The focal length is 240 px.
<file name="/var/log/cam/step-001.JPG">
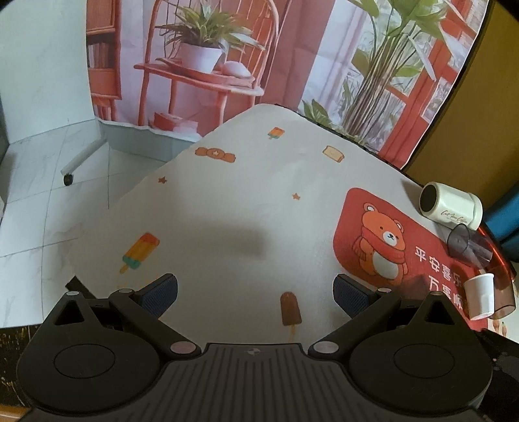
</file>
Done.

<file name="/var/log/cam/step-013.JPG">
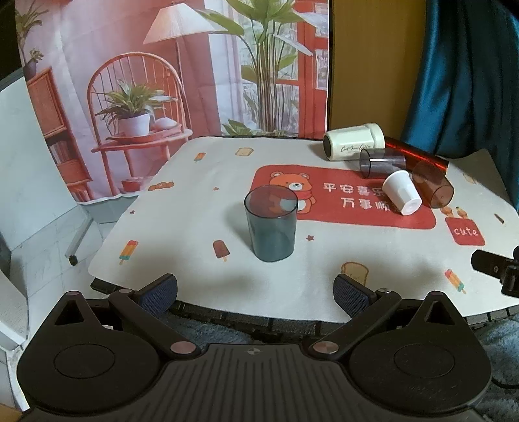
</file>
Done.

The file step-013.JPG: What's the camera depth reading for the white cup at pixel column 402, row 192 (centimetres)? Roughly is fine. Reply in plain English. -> Around 38 cm.
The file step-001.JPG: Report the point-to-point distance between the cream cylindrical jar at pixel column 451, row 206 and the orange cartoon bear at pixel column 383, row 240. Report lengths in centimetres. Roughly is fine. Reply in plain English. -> About 18 cm apart.
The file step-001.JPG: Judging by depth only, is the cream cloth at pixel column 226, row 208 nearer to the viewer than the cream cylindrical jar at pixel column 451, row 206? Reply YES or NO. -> YES
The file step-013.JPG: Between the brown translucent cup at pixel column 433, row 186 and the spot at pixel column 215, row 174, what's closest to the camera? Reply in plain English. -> The brown translucent cup at pixel column 433, row 186 is closer to the camera.
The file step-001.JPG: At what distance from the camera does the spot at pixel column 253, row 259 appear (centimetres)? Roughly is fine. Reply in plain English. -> 26 cm.
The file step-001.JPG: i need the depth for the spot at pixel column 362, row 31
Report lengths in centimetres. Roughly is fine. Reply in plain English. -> The camera is 42 cm from the spot at pixel column 362, row 31.
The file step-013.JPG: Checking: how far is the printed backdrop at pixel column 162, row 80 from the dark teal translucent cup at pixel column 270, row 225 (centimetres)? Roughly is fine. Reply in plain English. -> I'd say 70 cm.
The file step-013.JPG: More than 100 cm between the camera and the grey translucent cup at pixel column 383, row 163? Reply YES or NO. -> NO
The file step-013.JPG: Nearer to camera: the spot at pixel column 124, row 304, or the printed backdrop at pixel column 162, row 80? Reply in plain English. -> That would be the spot at pixel column 124, row 304.
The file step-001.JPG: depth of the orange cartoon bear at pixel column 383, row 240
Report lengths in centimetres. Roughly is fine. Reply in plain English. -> I'd say 32 cm.
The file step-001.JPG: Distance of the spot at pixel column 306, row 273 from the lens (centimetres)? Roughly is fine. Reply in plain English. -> About 26 cm.
